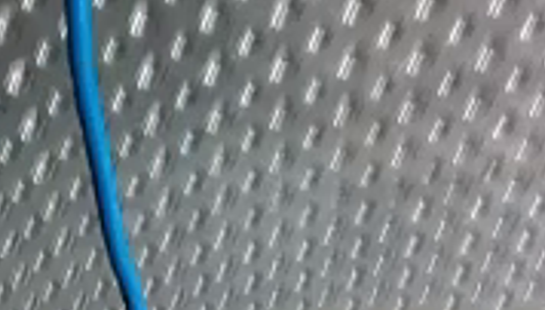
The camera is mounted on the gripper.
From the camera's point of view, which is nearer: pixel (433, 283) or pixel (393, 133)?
pixel (393, 133)
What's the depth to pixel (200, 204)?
roughly 32.4 cm
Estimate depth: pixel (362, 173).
roughly 31.9 cm
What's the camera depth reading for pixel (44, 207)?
roughly 31.8 cm
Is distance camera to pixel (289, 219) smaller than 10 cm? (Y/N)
N
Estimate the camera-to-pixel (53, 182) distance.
roughly 31.0 cm
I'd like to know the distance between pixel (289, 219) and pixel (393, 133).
roughly 5.1 cm
